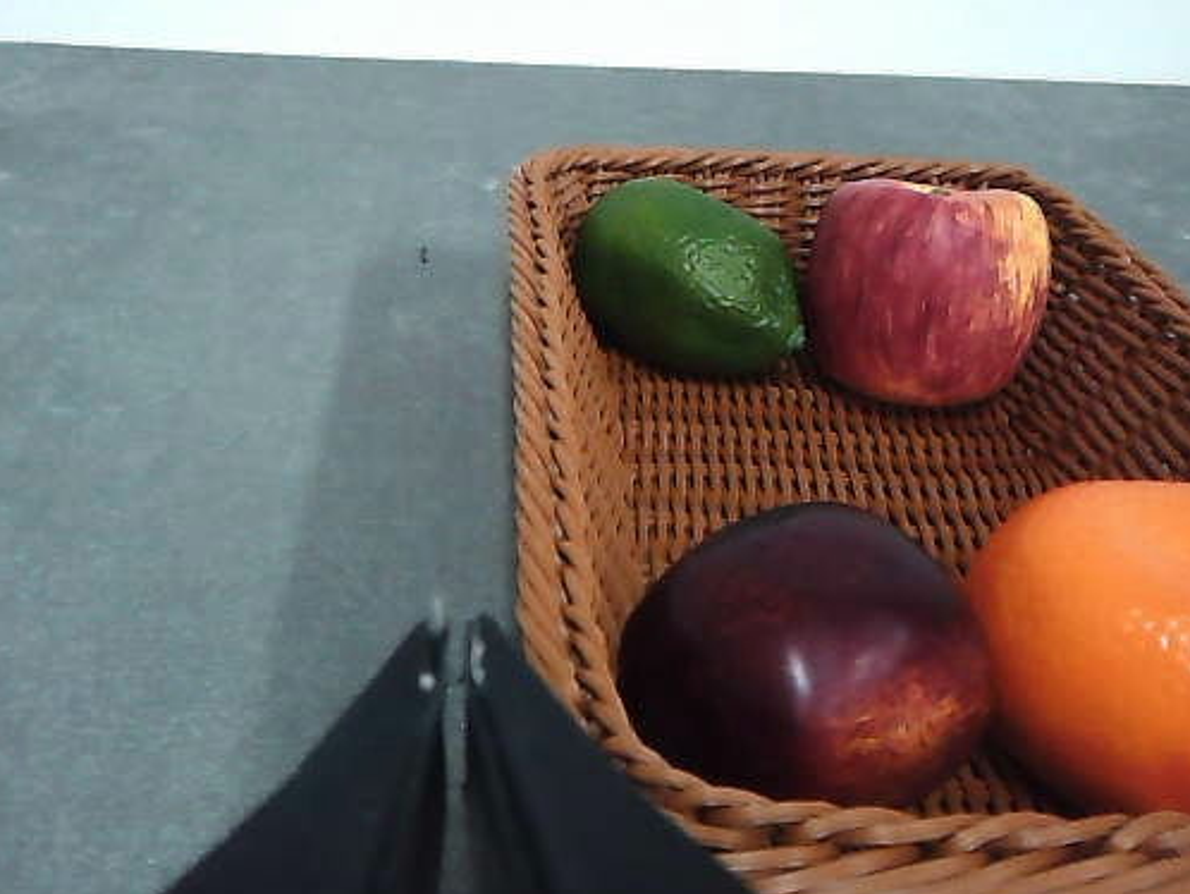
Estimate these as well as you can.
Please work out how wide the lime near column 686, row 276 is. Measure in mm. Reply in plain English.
The real width of the lime near column 686, row 276 is roughly 58mm.
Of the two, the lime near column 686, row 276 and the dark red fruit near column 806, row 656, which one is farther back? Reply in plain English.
Comparing the lime near column 686, row 276 with the dark red fruit near column 806, row 656, the object at greater depth is the lime.
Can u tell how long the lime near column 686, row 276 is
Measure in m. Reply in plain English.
In the real world, the longest dimension of the lime near column 686, row 276 is about 0.081m.
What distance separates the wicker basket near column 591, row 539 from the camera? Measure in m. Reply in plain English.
From where the picture was taken, the wicker basket near column 591, row 539 is about 0.228m away.
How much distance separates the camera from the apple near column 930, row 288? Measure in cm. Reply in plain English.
The depth of the apple near column 930, row 288 is 32.1cm.
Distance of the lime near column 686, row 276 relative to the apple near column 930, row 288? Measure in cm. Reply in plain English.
A straight line from the apple near column 930, row 288 to the lime near column 686, row 276 would be 7.1cm long.
